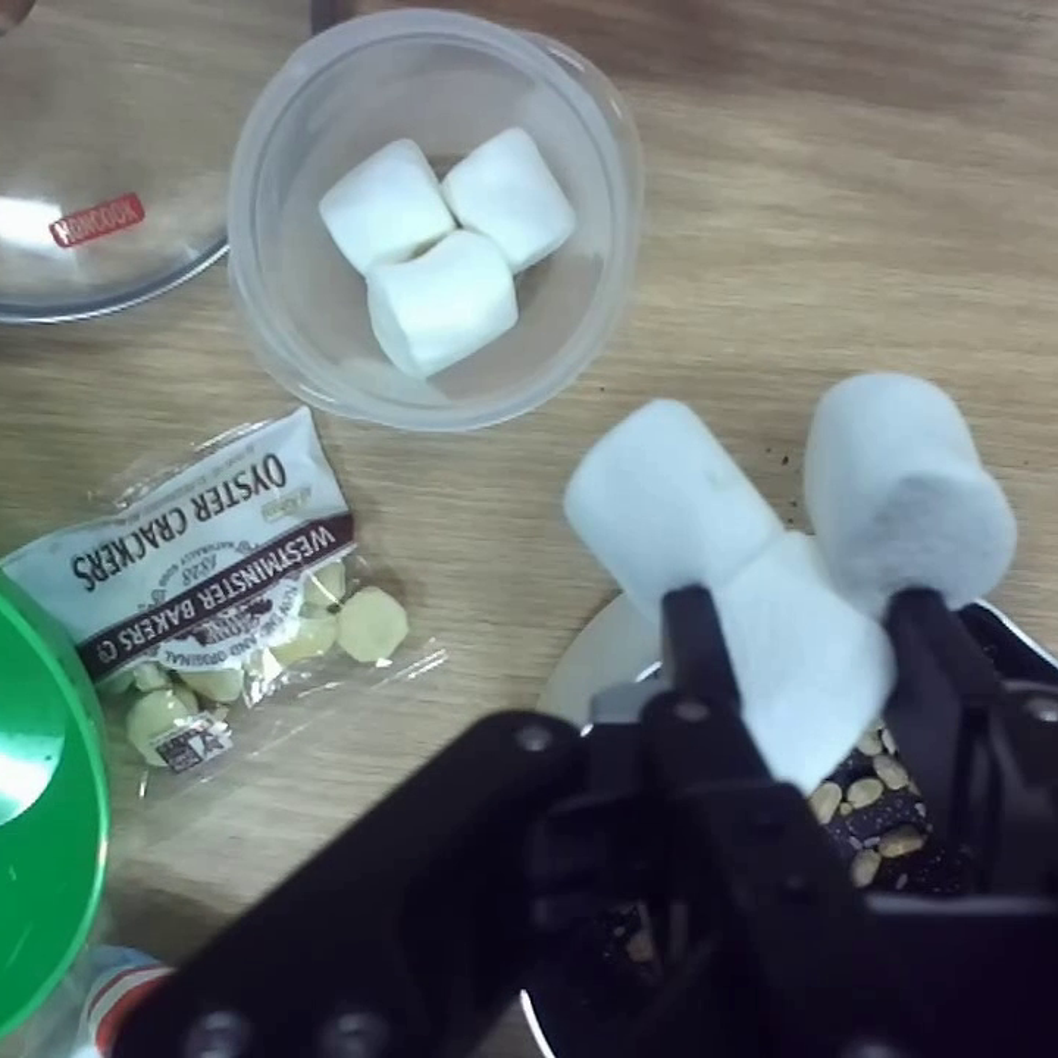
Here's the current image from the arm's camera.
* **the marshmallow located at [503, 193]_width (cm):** 2.2
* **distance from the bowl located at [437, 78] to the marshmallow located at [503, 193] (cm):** 2.8
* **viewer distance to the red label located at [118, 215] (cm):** 28.0
